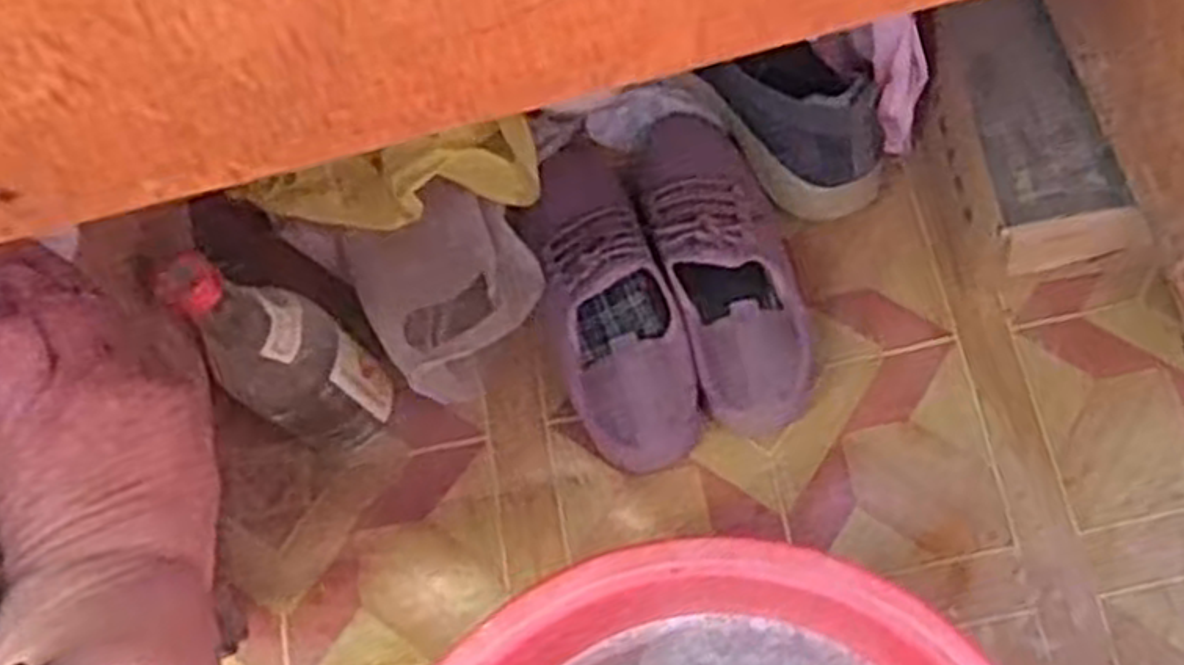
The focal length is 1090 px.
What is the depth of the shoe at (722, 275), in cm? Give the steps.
Opposite edges: (671, 113), (778, 433)
Real size across the view ≈ 23.3 cm
Apparent size = √((778 - 671)² + (433 - 113)²) = 337 px
Distance = focal length × real size / apparent size = 1090 × 23.3 / 337 = 75.4 cm
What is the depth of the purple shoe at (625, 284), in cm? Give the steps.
Opposite edges: (568, 138), (653, 473)
Real size across the view ≈ 23.6 cm
Apparent size = √((653 - 568)² + (473 - 138)²) = 346 px
Distance = focal length × real size / apparent size = 1090 × 23.6 / 346 = 74.3 cm
